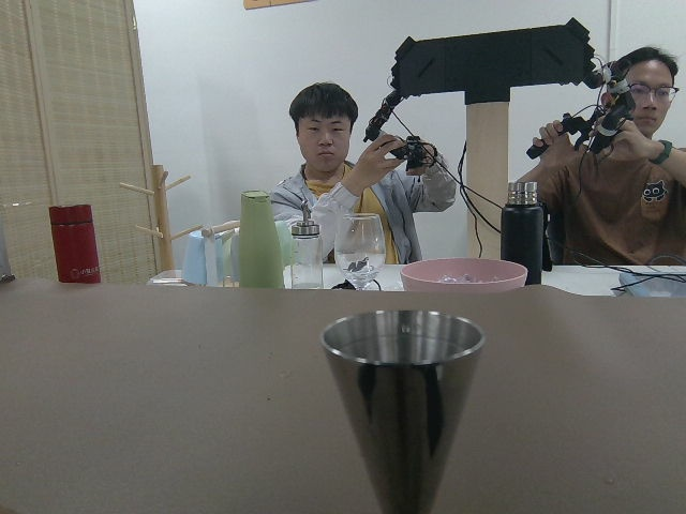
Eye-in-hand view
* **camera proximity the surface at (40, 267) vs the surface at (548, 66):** the surface at (548, 66)
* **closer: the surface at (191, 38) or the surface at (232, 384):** the surface at (232, 384)
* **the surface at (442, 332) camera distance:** 0.5 ft
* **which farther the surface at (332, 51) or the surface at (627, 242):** the surface at (332, 51)
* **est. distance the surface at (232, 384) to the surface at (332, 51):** 7.7 ft
